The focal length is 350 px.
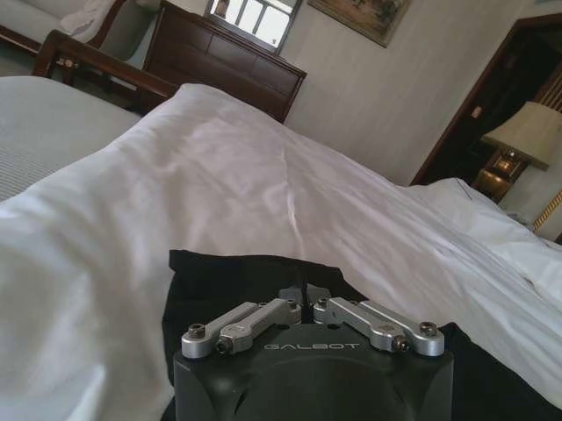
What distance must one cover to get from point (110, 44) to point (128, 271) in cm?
263.5

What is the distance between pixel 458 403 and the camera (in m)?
0.335

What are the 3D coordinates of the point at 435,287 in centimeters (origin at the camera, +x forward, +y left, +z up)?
(56.4, -25.0, -11.8)

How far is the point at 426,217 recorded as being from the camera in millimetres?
1022

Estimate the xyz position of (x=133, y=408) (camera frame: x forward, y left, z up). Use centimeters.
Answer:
(18.5, 8.1, -10.5)

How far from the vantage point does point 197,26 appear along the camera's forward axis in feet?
8.225

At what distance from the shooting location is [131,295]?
26.5 cm

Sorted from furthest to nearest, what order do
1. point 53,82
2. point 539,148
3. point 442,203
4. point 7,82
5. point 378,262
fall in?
point 539,148 → point 442,203 → point 53,82 → point 7,82 → point 378,262

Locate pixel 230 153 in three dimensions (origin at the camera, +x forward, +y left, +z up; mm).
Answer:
(701, 106, 124)

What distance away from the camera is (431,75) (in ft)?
10.586

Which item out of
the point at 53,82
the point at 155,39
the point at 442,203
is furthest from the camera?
the point at 155,39

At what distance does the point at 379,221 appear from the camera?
0.774 meters

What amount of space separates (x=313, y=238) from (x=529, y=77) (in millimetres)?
3536

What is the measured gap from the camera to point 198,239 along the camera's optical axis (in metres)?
0.366

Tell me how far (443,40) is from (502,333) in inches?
130.45

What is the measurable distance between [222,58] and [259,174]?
2.285 m

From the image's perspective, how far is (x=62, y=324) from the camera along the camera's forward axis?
0.683 feet

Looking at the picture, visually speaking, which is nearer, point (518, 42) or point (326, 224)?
point (326, 224)

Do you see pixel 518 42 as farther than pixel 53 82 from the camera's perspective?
Yes

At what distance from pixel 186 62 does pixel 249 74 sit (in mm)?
479

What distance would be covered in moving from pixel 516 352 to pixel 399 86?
3172 mm

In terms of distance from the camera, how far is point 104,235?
1.009 ft

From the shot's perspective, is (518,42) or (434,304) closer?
(434,304)
